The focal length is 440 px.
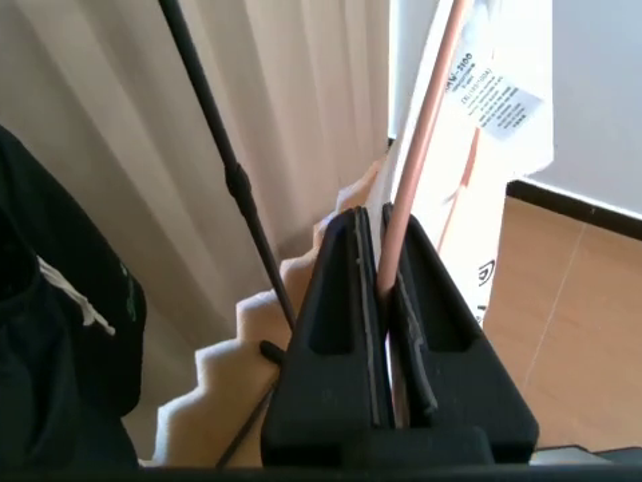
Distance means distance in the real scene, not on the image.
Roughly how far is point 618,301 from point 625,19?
2.577 ft

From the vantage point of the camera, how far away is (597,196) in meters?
1.37

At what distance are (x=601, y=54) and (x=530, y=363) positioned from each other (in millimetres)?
854

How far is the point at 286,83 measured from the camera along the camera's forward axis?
1.02m

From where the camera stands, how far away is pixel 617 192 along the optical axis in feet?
4.33

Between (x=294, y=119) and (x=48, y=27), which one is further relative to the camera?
(x=294, y=119)

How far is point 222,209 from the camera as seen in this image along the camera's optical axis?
101.4cm

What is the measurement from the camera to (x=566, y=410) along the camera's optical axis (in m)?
1.11

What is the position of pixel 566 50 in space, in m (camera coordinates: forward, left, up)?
(1.141, -0.664, 0.517)

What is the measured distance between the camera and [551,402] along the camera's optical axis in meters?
1.13

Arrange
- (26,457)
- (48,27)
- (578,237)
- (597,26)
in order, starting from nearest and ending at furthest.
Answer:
(26,457), (48,27), (597,26), (578,237)

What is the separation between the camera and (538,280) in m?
1.37

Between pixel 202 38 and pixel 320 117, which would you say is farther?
pixel 320 117

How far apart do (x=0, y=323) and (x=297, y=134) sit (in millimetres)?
910

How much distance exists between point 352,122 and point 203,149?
2.245 feet

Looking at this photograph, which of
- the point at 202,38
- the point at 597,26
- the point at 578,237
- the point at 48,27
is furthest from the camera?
the point at 578,237

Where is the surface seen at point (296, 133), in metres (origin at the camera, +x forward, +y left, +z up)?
(1.171, 0.067, 0.290)

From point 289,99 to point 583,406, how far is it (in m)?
1.10

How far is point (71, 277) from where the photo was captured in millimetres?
507

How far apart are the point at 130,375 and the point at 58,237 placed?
0.23m

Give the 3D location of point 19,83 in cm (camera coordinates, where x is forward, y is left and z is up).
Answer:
(56.3, 38.2, 20.0)

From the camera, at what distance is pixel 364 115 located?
1.48 m
